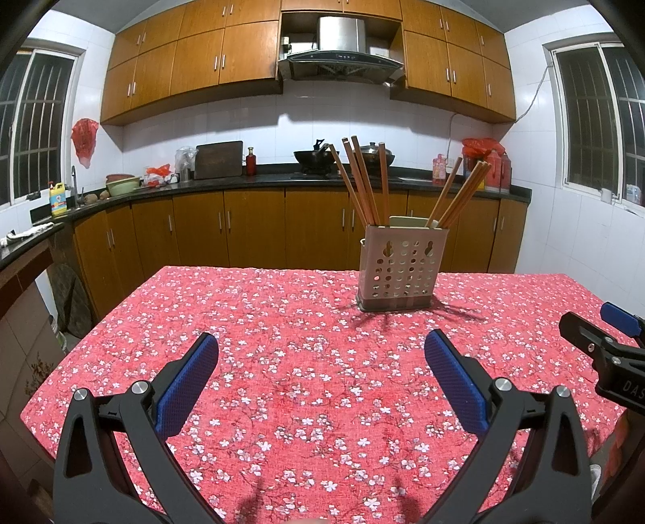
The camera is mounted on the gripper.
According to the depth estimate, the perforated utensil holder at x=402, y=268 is 0.37 m from the camera.
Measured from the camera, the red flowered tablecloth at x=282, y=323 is 0.36 m away.
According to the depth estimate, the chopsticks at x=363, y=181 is 0.31 m from the camera.
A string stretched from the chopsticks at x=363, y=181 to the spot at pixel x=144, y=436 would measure 0.32 m.
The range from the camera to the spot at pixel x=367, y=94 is 1.71 m.
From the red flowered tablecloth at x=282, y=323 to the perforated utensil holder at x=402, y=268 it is 0.20 m.
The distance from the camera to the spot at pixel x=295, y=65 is 1.33 m.
